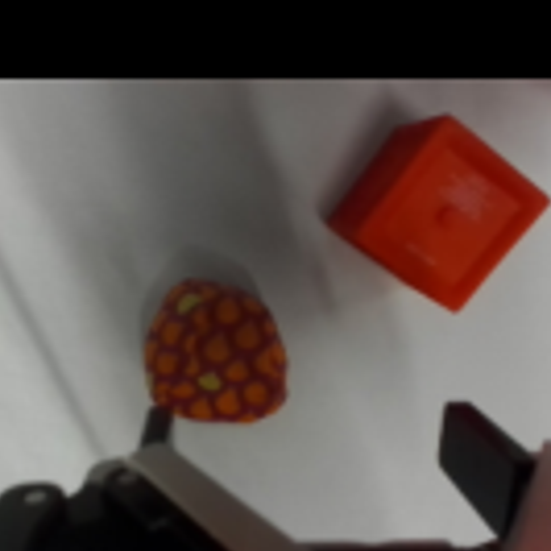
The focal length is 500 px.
Prompt: Check: pixel x=528, y=283 nearer than 13 centimeters to camera? Write 1 for yes and 0 for no.
Response: 0

Prompt: If I drew a straight line from pixel x=242, y=420 to pixel x=271, y=221, how long would it be?
Response: 9.7 centimeters.

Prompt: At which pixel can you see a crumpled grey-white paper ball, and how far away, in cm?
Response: This image doesn't seem to have a crumpled grey-white paper ball in it.

Prompt: what is distance of the ball to the camera
Response: 21.3 centimeters.

